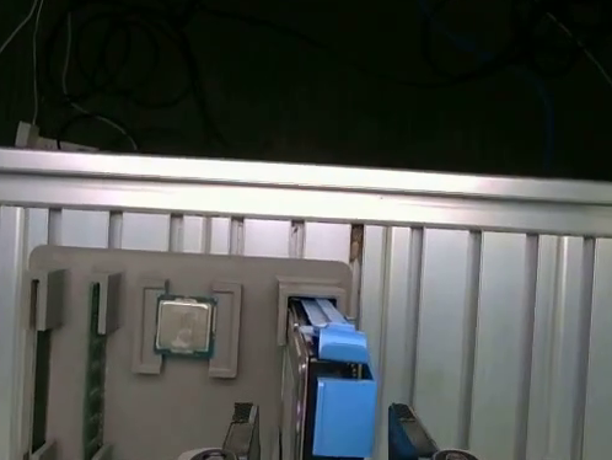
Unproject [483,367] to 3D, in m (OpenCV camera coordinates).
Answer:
(0.119, 0.092, 0.326)

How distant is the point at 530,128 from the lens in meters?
1.181

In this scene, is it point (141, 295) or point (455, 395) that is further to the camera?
point (455, 395)

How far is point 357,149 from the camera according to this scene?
1.157 meters

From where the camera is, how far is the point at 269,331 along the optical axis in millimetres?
311

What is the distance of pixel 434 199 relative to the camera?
0.325m

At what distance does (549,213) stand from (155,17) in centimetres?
107.8

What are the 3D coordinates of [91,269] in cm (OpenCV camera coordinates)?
(-13.6, 2.5, 30.4)

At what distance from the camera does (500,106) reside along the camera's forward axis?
1176 mm

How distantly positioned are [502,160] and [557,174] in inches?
5.60

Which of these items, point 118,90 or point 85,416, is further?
point 118,90

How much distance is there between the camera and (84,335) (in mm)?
283

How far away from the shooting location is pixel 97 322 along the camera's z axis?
0.289 meters

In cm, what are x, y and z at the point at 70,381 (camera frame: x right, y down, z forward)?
(-14.9, 9.6, 30.3)

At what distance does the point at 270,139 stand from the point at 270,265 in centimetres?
86.7

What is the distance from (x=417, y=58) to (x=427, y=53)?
1.05 inches

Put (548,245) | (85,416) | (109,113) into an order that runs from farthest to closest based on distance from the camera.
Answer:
(109,113) → (548,245) → (85,416)

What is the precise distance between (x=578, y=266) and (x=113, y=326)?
0.306m

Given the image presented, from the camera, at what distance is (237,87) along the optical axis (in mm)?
1143

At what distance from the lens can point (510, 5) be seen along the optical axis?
1.173m

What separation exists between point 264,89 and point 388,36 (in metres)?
0.322

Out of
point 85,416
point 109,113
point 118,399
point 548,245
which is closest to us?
point 85,416
